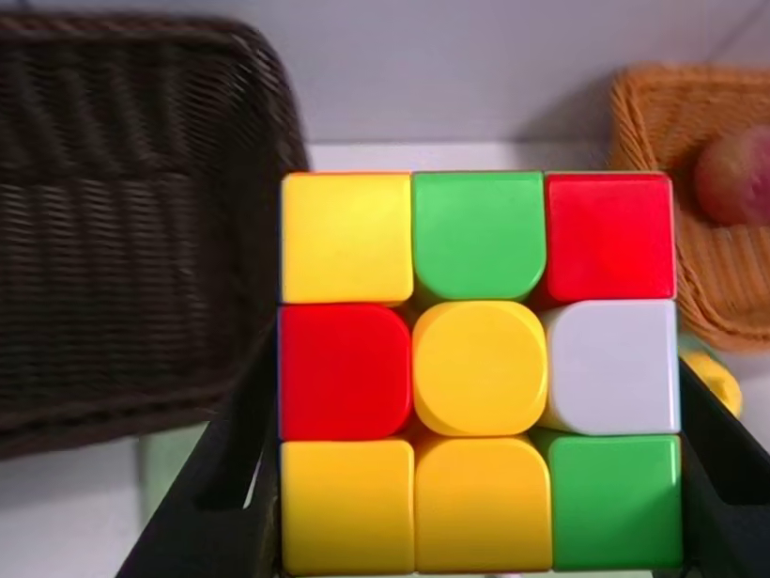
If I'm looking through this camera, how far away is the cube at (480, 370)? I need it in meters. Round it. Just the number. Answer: 0.08
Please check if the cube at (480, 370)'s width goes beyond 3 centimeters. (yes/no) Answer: no
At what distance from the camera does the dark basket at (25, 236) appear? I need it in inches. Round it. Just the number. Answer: 13
